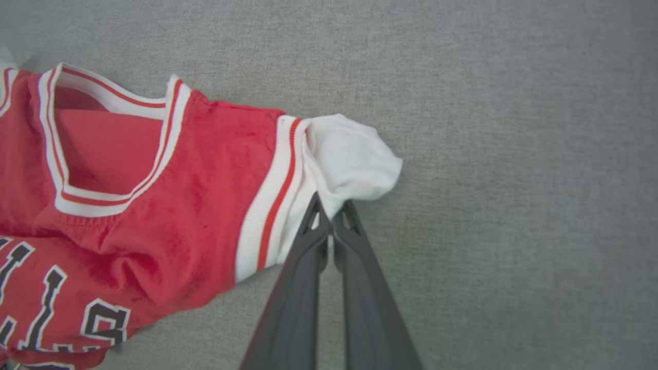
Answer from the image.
<question>Depth estimate for the spot at <152, 86>, please. Tell me briefly.</question>
<answer>Estimated at 19.1 cm.</answer>
<question>Range to the red jersey shirt at pixel <205, 170>? Tell me briefly.</question>
<answer>Approximately 12.5 cm.</answer>
<question>Which has the larger depth value, the spot at <380, 87> or the spot at <503, 291>? Tell me briefly.</question>
<answer>The spot at <380, 87>, I'd say.</answer>
<question>Find the distance between the spot at <377, 215> and the camera. Tell me briefly.</question>
<answer>14.7 cm or so.</answer>
<question>The red jersey shirt at pixel <205, 170> to the grey fabric cushion at pixel <514, 154>, how far? Tell me briefly.</question>
<answer>That's roughly 17.0 cm.</answer>
